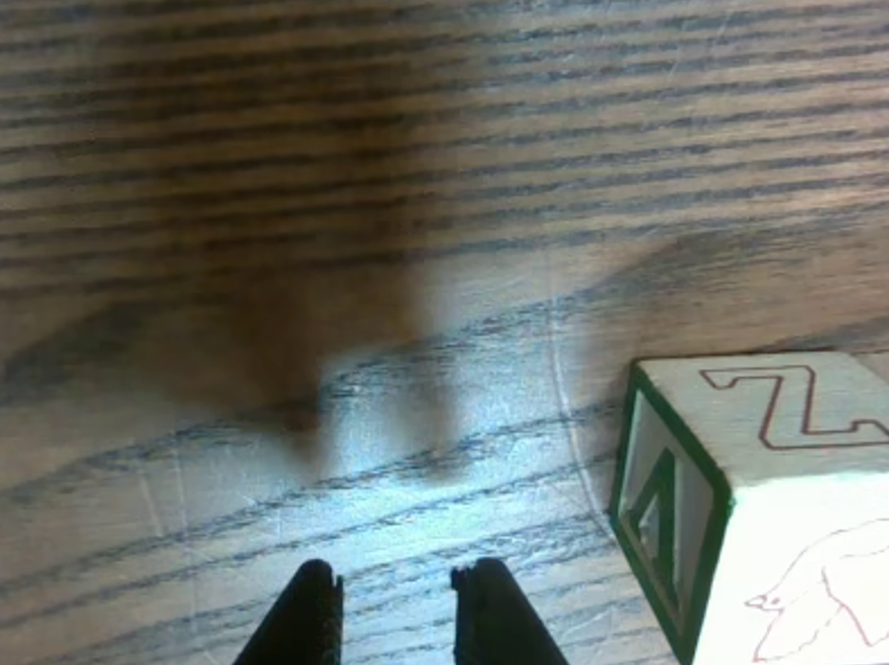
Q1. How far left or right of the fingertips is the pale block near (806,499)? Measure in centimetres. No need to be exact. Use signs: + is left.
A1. -5

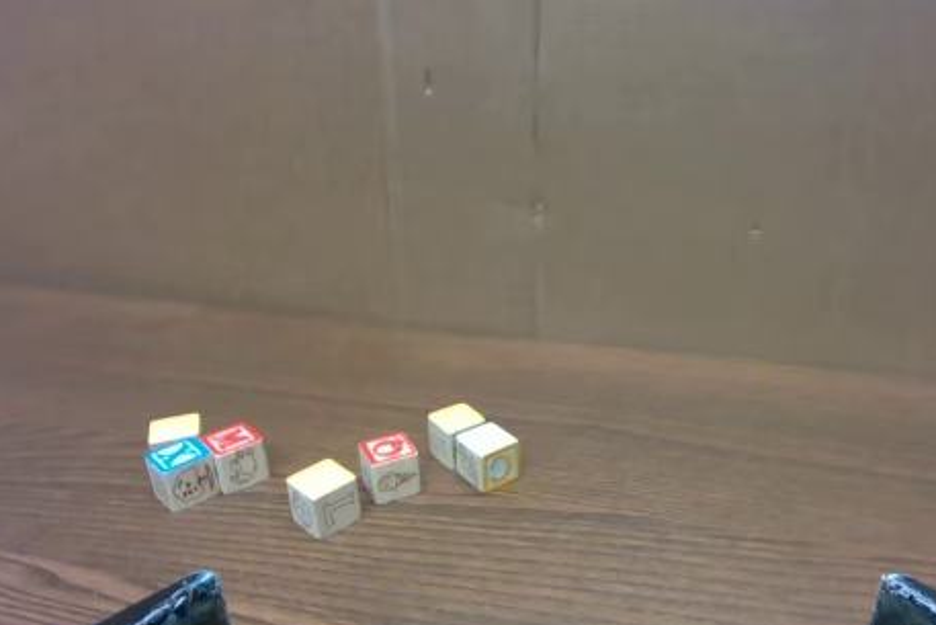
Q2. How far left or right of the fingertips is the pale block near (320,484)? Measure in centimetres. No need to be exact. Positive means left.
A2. 13

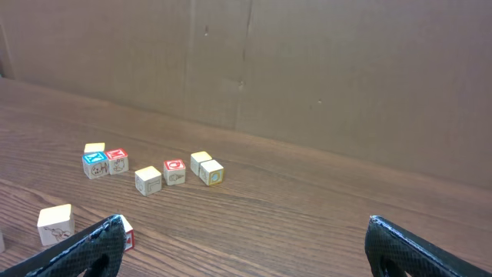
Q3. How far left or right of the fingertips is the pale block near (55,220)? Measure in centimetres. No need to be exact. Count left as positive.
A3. 22

